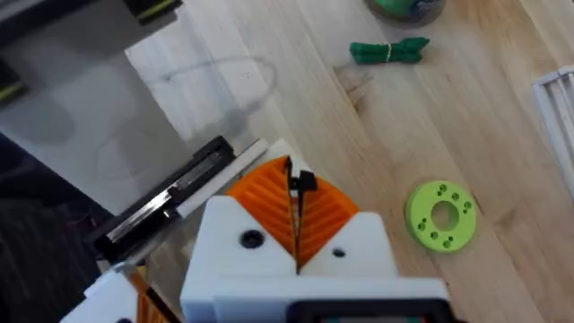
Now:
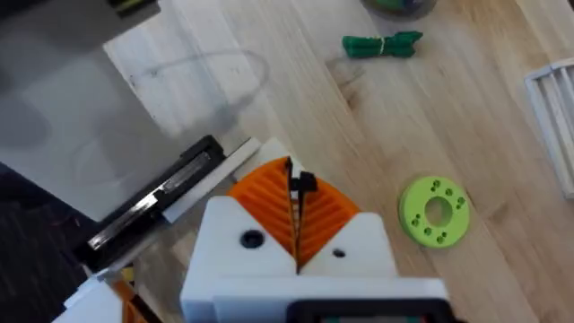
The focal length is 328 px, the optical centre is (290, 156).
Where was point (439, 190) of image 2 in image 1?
[445, 194]
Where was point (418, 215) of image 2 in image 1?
[424, 219]
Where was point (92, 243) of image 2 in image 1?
[110, 236]
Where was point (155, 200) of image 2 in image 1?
[169, 197]
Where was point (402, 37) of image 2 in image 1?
[409, 43]
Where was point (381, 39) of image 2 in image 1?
[388, 46]
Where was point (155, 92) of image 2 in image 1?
[168, 97]
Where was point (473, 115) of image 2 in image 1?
[480, 120]
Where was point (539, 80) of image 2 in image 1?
[547, 85]
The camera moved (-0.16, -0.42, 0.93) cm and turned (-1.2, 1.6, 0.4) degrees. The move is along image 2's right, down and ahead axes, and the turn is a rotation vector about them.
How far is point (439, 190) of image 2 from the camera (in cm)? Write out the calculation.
Match in image 1: (445, 194)
Lens distortion: small
With the camera's turn undone = (445, 194) rotated by (1.2, -1.6, -0.4) degrees = (434, 186)
Parallax in x = 434 - 439 = -5 px, too small to triangulate
Depth ≈ 40.9 cm
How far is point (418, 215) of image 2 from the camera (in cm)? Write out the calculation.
Match in image 1: (424, 219)
Lens distortion: small
With the camera's turn undone = (424, 219) rotated by (1.2, -1.6, -0.4) degrees = (413, 210)
Parallax in x = 413 - 418 = -5 px, too small to triangulate
Depth ≈ 40.4 cm
